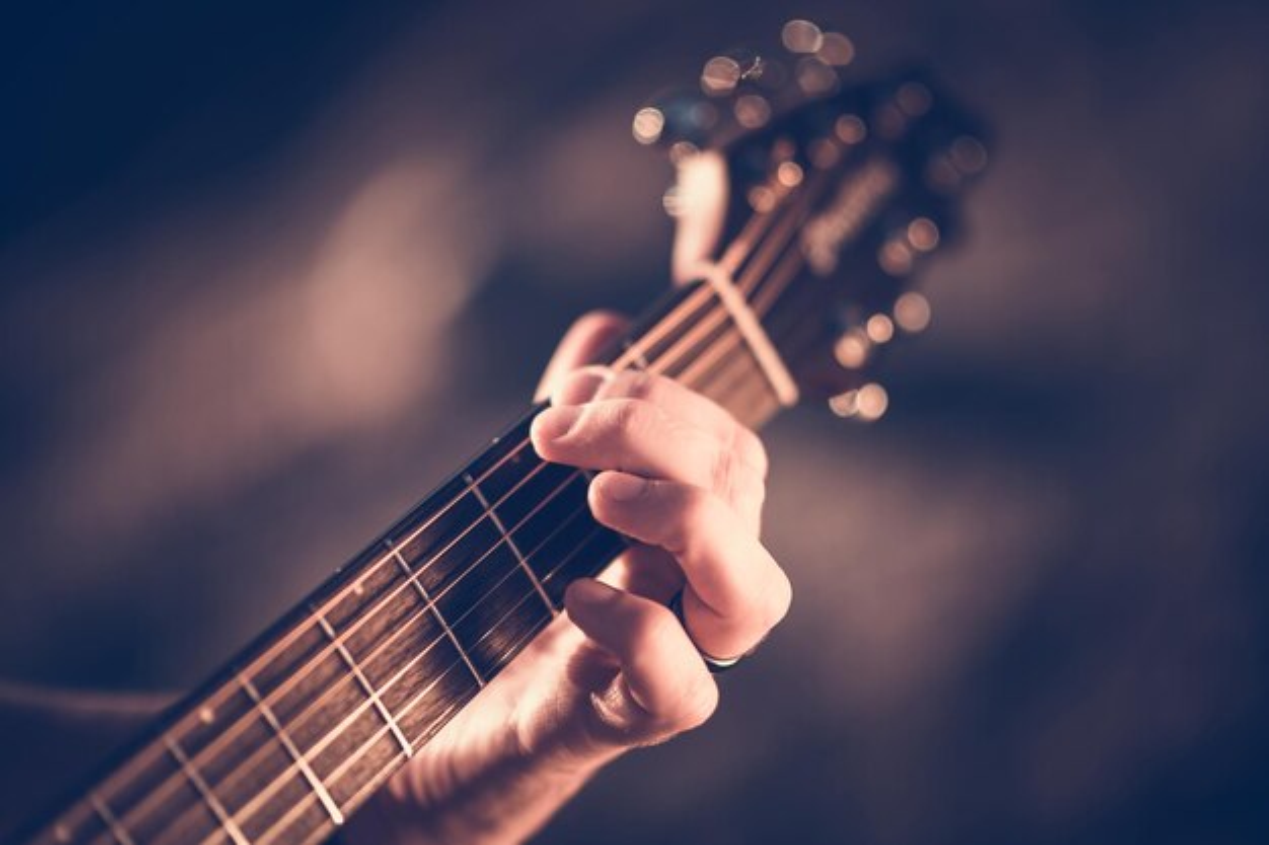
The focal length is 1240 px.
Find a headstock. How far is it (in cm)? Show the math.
Position in the image: (828, 199)
Endpoints: (783, 29), (884, 410)
Size in pixels = sqrt((884 - 783)**2 + (410 - 29)**2) = 394 px
Actual size ~ 12.5 cm
Distance from the camera = focal length * actual size / size in pixels = 1240 * 12.5 / 394 = 39.3 cm
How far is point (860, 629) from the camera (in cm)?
51.7
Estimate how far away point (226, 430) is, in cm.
47.9
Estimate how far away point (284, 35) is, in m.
0.47
